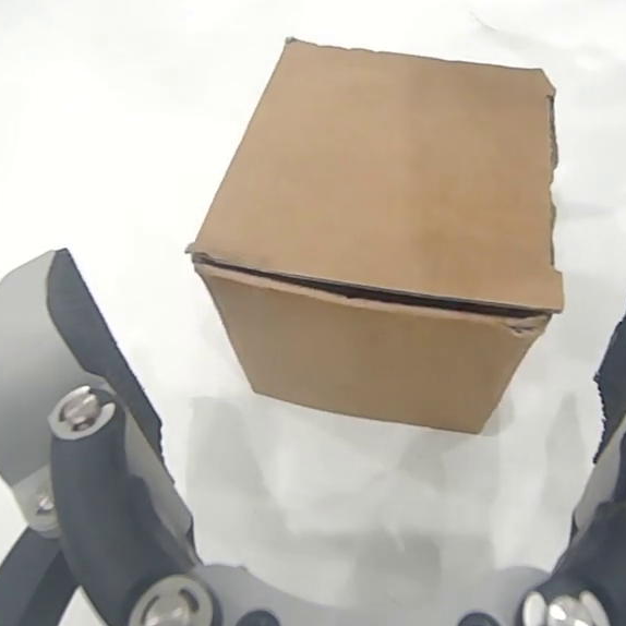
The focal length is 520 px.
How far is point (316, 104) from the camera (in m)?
0.14
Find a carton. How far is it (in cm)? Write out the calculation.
Position in the image: (373, 254)
Edges: (206, 215), (551, 257)
Size in pixels = sqrt((551 - 206)**2 + (257 - 215)**2) = 348 px
True size ~ 7.5 cm
Distance = focal length * true size / size in pixels = 520 * 7.5 / 348 = 11.2 cm
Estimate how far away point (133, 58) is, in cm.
27.7
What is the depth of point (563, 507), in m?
0.16
